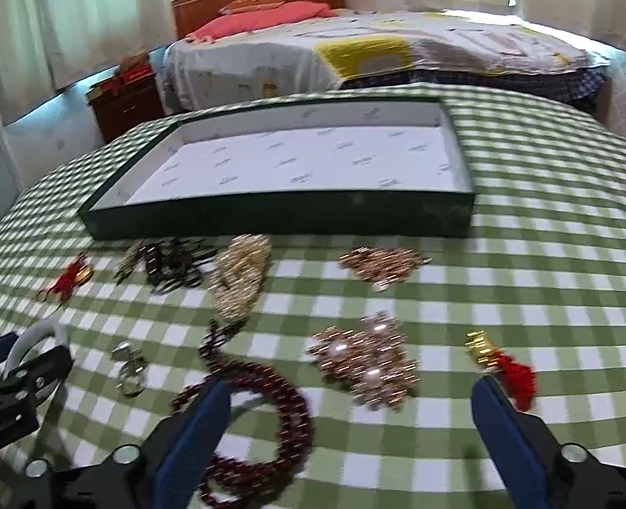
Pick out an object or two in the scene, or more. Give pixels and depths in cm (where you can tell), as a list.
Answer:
- pearl brooch [369, 360]: 14.7 cm
- dark red bead necklace [260, 435]
- red tassel charm [503, 363]: 13.6 cm

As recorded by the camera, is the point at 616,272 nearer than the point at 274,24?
Yes

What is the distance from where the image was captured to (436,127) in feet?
1.18

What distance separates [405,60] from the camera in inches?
26.14

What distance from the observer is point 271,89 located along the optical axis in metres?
0.80

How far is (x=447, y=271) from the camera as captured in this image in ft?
0.65

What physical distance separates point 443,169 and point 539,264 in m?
0.13

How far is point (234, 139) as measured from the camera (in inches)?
16.25

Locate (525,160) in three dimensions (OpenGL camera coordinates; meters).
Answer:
(0.204, 0.098, -0.294)

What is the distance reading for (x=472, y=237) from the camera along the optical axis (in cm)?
21.8

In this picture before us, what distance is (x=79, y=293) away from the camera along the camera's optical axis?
9.48 inches

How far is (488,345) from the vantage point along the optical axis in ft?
0.49

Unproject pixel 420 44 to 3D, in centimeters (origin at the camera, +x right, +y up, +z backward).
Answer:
(22.4, 48.1, -66.7)

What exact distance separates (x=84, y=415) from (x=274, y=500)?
0.12 m

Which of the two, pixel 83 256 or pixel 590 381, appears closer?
pixel 590 381

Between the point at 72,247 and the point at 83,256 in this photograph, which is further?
the point at 72,247

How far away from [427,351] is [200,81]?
1.56 meters

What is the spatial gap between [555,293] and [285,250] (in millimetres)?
173
